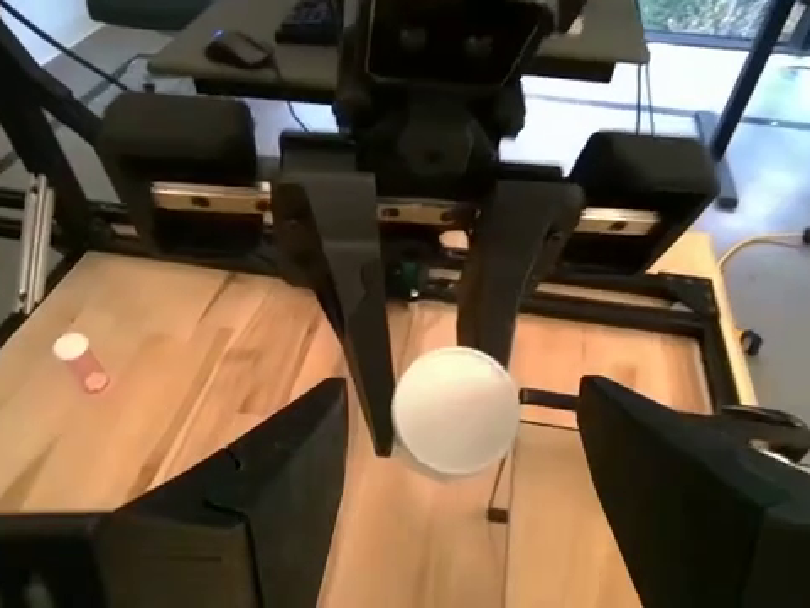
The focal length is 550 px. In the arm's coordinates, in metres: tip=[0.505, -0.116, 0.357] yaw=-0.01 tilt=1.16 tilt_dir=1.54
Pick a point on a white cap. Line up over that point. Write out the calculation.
White cap: pixel (456, 394)
Where the gripper would land: (472, 401)
Gap right in the image ≈ -0.003 m
Gap up in the image ≈ 0.002 m
Image right, in the arm's axes = (cos(yaw), sin(yaw)) = (cos(-0.01), sin(-0.01)) = (1.000, -0.010)
Image up, in the arm's axes = (-sin(yaw), cos(yaw)) = (0.010, 1.000)
Move = gap right × image right + gap up × image up = -0.003 × (1.000, -0.010) + 0.002 × (0.010, 1.000) = (-0.003, 0.002) m
New position = tip + move = (0.505, -0.116) + (-0.003, 0.002) = (0.502, -0.114) m
Length of the move = √((-0.003)² + 0.002²) = 0.004 m
Already lined up (within 0.02 m)? 0.004 < 0.02, so yes
